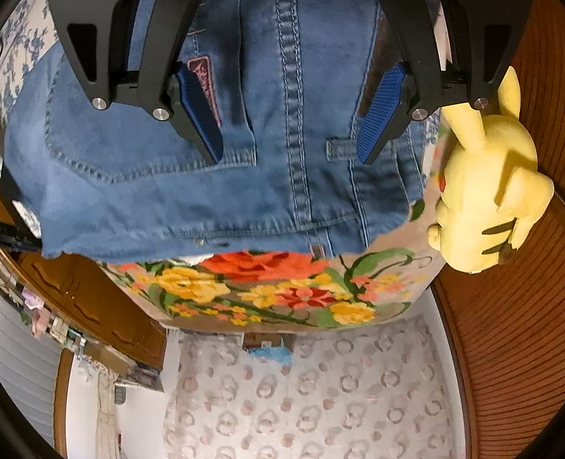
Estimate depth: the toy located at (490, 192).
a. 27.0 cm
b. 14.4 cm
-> a
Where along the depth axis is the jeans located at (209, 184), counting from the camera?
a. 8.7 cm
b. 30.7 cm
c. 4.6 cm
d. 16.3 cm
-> d
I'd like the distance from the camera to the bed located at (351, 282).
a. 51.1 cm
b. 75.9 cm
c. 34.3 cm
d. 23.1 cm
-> b
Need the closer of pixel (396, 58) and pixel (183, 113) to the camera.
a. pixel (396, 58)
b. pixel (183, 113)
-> b
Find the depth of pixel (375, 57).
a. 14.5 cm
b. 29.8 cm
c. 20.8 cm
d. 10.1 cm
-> d
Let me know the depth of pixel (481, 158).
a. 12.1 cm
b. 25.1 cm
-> b
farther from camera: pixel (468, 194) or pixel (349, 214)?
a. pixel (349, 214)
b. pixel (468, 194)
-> b
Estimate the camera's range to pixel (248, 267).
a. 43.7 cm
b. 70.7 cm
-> b
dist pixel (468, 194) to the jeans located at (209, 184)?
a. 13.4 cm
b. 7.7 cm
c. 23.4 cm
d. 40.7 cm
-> d
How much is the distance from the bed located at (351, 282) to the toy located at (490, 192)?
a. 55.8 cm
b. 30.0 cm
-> a
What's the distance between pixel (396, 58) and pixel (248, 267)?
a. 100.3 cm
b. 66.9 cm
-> b
